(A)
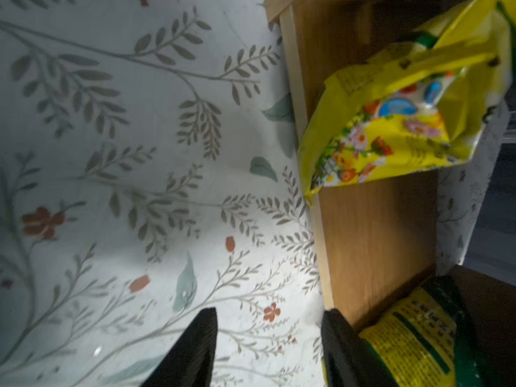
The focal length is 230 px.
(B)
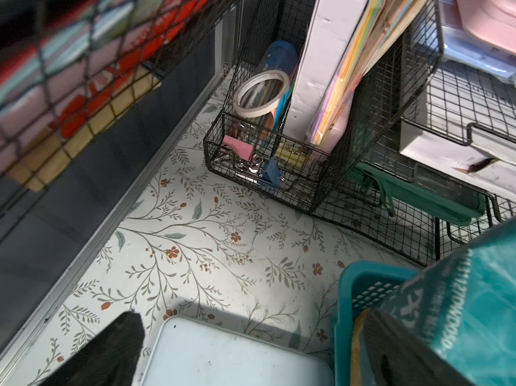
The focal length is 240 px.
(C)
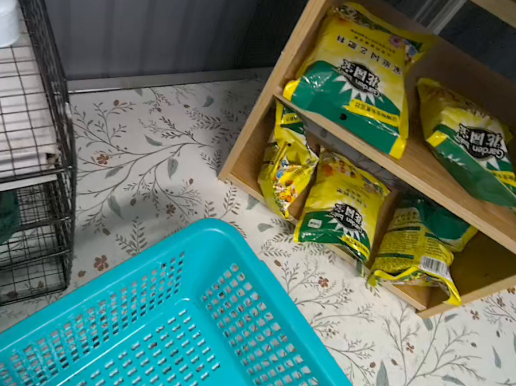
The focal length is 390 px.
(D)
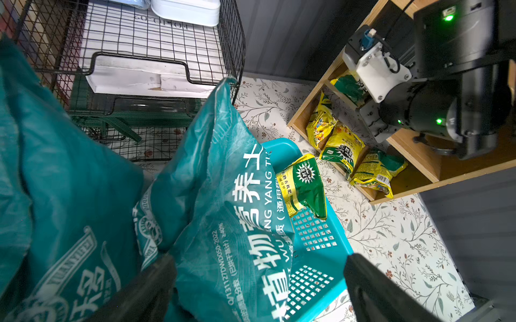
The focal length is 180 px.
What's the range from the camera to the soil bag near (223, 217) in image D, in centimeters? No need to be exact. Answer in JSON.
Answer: {"value_cm": 17}
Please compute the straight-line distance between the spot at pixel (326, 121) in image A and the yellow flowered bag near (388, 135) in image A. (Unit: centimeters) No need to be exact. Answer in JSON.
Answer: {"value_cm": 3}
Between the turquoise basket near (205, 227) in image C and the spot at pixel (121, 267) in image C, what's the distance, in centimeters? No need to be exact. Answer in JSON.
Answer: {"value_cm": 9}
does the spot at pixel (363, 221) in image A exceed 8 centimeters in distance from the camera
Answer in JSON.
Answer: {"value": true}
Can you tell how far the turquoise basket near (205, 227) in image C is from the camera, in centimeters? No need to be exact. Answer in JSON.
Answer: {"value_cm": 36}
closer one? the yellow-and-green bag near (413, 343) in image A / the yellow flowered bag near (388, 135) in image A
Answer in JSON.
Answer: {"value": "yellow flowered bag"}
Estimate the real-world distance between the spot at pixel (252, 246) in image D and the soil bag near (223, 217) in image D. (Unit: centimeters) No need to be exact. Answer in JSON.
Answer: {"value_cm": 3}
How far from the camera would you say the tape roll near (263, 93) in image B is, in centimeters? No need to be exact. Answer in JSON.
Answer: {"value_cm": 38}
